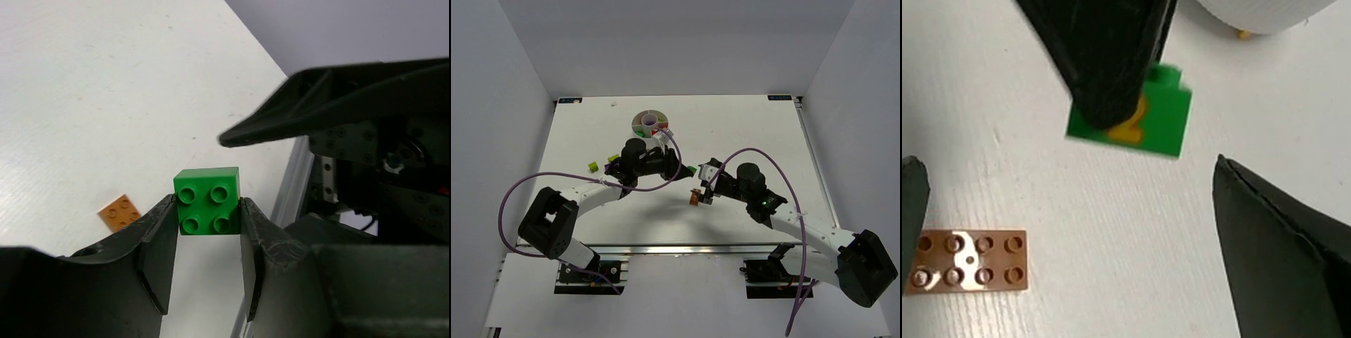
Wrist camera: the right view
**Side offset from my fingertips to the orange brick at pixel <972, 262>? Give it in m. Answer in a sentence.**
The lateral offset of the orange brick at pixel <972, 262> from the gripper fingertips is 0.057 meters left.

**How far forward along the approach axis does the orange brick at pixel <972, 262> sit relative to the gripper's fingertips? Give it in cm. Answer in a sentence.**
Measured along the approach axis, the fingertips are short of the orange brick at pixel <972, 262> by 3.3 centimeters.

